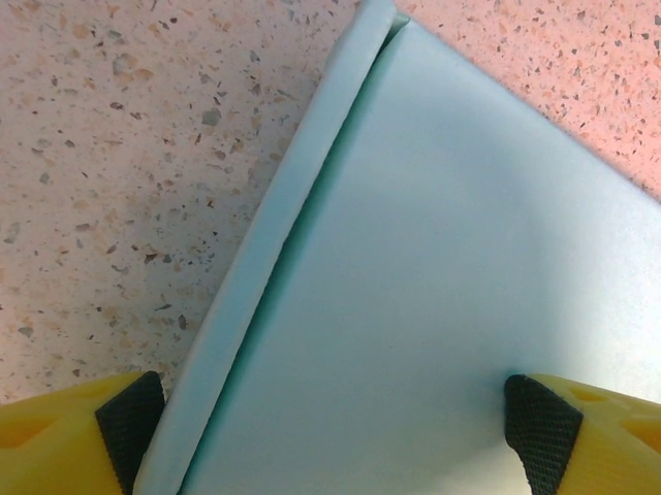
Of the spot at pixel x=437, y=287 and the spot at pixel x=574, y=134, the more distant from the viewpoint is the spot at pixel x=574, y=134.
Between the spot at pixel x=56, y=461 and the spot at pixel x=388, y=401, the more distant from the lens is the spot at pixel x=388, y=401.
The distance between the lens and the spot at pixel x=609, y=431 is 2.5 inches.
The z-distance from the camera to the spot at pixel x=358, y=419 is 3.2 inches.
